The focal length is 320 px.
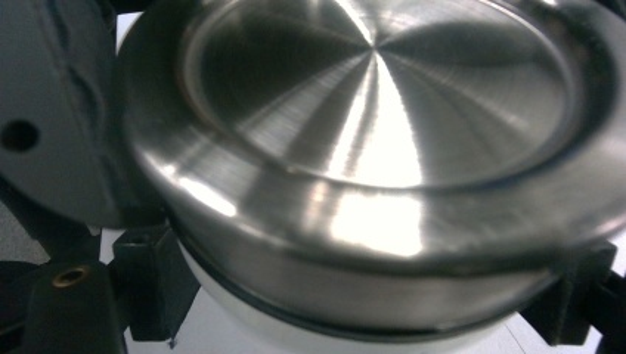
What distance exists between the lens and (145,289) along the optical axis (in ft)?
0.218

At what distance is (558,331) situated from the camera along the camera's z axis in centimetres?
7.3

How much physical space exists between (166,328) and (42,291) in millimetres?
24

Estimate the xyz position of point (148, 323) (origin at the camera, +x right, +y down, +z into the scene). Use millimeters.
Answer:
(-35, 32, 68)

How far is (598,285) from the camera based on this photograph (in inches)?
2.73

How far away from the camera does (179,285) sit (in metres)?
0.073

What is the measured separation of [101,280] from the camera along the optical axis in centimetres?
6.0

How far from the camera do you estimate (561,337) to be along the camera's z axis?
0.073 meters

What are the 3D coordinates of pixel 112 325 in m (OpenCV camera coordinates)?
(-0.032, 0.024, 0.052)

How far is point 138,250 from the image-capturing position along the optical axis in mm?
64

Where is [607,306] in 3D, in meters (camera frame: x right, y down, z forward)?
(0.062, 0.027, 0.067)

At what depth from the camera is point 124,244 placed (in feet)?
0.211

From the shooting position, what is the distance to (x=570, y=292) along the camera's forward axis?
0.231 ft
